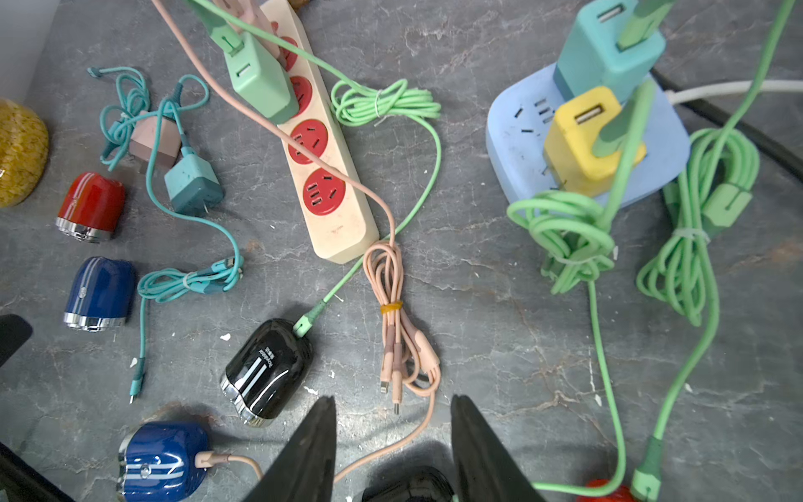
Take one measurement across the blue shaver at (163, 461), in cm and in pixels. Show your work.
Physical size ≈ 6.6 cm
Edges: (118, 461), (194, 461)
Size in pixels = 194 − 118 = 76 px
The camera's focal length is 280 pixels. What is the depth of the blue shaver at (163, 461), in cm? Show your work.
Depth = focal length × physical size / size in pixels = 280 × 6.6 / 76 = 24.3 cm
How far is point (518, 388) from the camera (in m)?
0.192
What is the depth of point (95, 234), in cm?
30.5
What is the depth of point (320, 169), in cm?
22.3
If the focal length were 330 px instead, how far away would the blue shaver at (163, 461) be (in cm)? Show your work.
Depth = focal length × physical size / size in pixels = 330 × 6.6 / 76 = 28.7 cm
